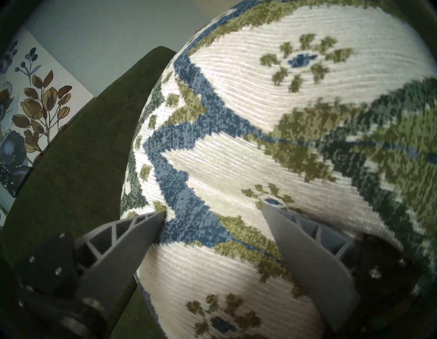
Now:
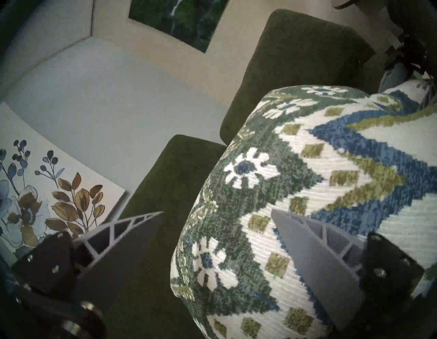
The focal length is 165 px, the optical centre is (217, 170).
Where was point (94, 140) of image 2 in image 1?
[76, 39]
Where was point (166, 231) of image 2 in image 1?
[121, 136]
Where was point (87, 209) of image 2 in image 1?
[52, 109]
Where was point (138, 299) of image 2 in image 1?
[76, 196]
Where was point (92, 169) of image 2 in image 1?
[66, 69]
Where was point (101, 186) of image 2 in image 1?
[70, 87]
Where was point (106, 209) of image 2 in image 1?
[70, 112]
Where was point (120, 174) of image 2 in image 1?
[93, 79]
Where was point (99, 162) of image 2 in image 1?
[74, 63]
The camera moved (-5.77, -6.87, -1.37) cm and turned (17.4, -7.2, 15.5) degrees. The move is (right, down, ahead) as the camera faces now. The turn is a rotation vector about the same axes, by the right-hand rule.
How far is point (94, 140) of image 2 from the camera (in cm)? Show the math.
Match in image 1: (76, 39)
Lens distortion: too large to triangulate
Depth ≈ 92.3 cm
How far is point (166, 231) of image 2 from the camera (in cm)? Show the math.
Match in image 1: (121, 136)
Lens distortion: too large to triangulate
Depth ≈ 48.7 cm
